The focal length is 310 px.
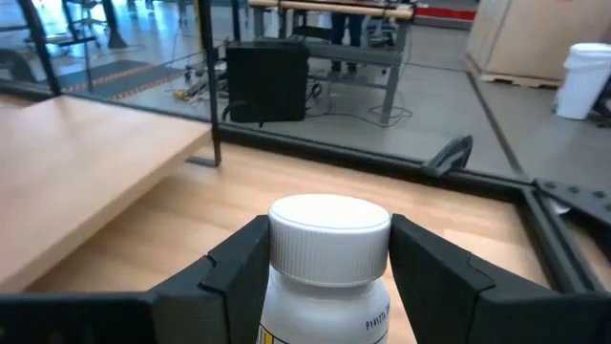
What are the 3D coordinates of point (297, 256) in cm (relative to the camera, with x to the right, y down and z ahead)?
(-0.2, 2.4, 9.3)

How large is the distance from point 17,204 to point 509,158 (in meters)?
2.521

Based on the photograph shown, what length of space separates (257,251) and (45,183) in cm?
22.8

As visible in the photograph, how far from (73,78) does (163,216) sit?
316.4 centimetres

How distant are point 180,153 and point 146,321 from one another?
10.23 inches

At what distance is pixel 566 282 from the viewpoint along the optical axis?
0.209 m

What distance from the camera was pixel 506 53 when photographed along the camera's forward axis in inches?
135.54

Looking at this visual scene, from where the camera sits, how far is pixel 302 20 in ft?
10.155

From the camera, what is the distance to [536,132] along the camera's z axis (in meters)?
2.578

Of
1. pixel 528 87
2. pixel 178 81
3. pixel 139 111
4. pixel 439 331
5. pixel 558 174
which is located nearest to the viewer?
pixel 439 331

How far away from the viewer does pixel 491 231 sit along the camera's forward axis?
0.909ft

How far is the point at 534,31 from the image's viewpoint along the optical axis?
10.755ft

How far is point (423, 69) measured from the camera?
12.777 feet

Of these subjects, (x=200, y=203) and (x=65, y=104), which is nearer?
(x=200, y=203)

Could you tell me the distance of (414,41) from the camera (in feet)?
15.740

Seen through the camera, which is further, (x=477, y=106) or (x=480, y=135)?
(x=477, y=106)

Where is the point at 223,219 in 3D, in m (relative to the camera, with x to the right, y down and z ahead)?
(-0.069, 0.039, 0.270)

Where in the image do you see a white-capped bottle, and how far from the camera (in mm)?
(329, 258), 90 mm
